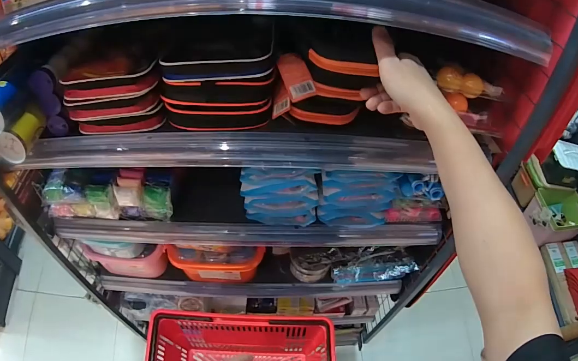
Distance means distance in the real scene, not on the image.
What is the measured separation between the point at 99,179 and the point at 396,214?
2.039 ft

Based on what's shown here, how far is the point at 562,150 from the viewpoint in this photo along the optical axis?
1.476 metres

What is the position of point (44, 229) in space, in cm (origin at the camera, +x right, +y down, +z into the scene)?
(-60.8, 11.1, 66.4)

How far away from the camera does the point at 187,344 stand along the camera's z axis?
0.885 metres

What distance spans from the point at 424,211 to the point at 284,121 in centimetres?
38.7

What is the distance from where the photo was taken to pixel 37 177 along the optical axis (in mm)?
609

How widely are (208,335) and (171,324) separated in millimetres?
138

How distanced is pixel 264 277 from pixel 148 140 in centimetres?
55.8

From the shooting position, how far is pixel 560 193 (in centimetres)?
154.3

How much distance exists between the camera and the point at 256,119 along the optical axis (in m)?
0.513

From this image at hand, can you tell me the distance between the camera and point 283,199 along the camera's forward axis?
651 mm

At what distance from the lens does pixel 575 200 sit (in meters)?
1.493

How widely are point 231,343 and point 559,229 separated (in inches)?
66.42

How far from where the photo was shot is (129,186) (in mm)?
609

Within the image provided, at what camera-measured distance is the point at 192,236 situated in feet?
2.393

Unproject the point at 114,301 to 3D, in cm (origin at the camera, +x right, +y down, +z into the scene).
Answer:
(-59.7, 40.1, 97.5)

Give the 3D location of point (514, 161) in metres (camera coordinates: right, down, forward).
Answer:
(0.374, -0.037, 0.466)

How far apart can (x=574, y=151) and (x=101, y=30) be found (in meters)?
2.289
